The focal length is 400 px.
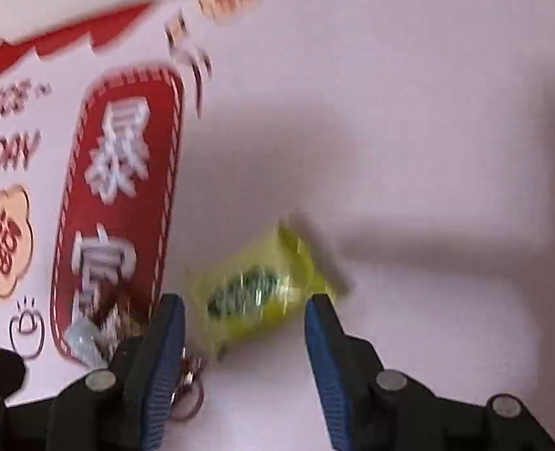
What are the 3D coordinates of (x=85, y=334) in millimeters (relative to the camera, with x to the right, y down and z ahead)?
(-114, 67, 213)

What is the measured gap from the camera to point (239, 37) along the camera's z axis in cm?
23.6

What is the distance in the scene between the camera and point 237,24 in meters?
0.239

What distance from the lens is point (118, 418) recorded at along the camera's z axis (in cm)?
6.9

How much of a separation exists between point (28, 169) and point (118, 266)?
0.132m

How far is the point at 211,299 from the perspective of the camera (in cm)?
19.1

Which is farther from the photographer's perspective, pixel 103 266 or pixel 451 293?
pixel 103 266

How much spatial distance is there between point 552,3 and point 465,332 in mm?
209

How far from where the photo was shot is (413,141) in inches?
7.61

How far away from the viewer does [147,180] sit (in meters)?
0.235

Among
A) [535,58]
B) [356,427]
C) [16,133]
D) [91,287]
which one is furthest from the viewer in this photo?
[16,133]

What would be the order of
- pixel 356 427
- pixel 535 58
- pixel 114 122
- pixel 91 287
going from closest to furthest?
pixel 356 427
pixel 535 58
pixel 91 287
pixel 114 122

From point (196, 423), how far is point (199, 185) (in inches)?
5.33

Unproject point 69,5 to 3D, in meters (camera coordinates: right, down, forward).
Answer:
(-0.175, -0.186, 0.265)

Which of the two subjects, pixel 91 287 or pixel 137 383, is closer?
pixel 137 383

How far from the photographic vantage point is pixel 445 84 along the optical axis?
0.634ft

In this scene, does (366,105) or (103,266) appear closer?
(366,105)

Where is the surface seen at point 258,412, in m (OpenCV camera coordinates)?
(-0.008, 0.097, 0.190)

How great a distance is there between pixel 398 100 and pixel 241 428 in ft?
0.632

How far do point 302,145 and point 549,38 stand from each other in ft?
0.557

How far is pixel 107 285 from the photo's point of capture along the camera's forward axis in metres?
0.228

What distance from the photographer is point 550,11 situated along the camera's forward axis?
7.06 inches

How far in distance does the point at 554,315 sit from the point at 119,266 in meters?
0.244
